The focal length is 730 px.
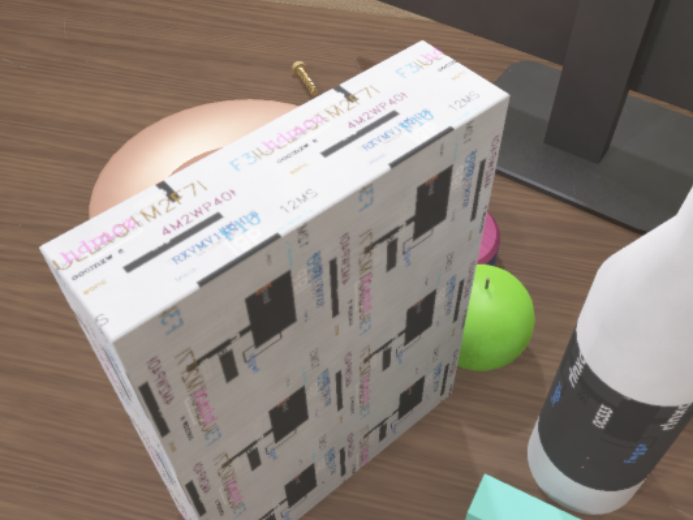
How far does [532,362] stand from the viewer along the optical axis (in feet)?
1.822

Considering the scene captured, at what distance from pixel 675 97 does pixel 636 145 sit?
80mm

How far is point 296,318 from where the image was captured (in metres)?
0.321

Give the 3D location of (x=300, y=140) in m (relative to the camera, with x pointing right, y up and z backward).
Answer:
(-0.020, 0.051, -0.310)

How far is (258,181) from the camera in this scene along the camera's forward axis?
11.61 inches

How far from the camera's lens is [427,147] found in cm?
30.9

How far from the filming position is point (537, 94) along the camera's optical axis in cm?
74.4

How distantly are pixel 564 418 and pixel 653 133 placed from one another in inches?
15.30

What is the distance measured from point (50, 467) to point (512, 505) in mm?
317

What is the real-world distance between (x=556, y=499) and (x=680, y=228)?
9.49 inches

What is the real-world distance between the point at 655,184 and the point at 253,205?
0.491 m

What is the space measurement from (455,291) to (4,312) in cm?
38.3

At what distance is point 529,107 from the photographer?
2.398ft

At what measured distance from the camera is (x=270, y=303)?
0.299 metres

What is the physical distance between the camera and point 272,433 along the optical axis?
376 millimetres

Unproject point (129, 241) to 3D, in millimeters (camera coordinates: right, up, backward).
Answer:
(-82, 7, -276)

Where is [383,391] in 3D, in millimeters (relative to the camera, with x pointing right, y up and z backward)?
(23, -80, -445)

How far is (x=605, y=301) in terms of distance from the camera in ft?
1.164
